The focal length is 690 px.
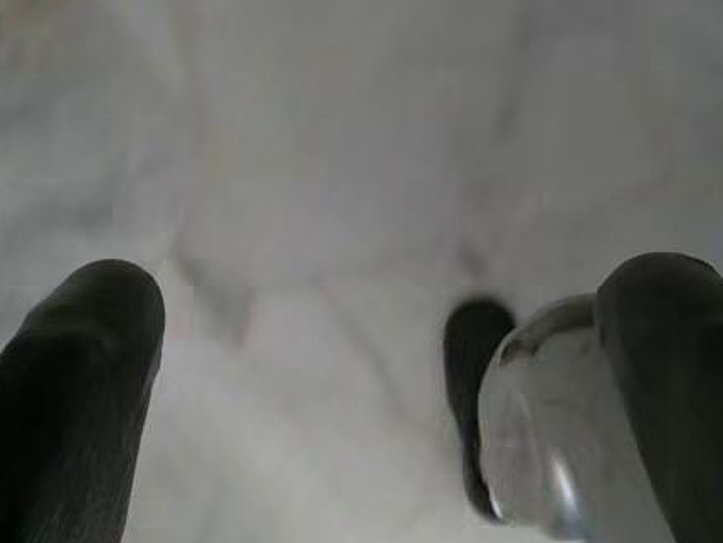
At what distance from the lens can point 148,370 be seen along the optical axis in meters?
0.092

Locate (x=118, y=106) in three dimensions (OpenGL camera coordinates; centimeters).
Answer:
(-21.0, 14.2, -57.9)

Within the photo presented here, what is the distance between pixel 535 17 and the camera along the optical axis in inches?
22.66

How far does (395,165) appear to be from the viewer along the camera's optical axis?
58.4cm

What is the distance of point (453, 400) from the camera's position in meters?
0.593

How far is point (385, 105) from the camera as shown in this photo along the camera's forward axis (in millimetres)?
581

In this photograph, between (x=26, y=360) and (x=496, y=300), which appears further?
(x=496, y=300)

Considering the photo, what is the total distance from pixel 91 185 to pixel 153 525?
30.7 centimetres

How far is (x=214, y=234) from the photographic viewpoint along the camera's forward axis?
0.587 metres

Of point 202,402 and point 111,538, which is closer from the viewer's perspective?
point 111,538

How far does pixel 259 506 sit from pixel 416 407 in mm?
164

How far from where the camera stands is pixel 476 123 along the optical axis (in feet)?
1.907

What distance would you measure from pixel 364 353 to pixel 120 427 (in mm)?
519

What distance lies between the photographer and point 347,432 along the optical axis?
1.964ft

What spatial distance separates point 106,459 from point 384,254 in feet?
1.698

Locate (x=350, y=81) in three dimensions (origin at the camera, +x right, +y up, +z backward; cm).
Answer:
(-1.0, 16.1, -57.8)

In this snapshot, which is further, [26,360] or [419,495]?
[419,495]

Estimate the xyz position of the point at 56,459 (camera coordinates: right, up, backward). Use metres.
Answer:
(-0.029, -0.018, -0.064)

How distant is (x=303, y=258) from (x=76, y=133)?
0.225 metres

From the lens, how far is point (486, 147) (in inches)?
22.93

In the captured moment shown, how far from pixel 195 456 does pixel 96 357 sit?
56.1cm
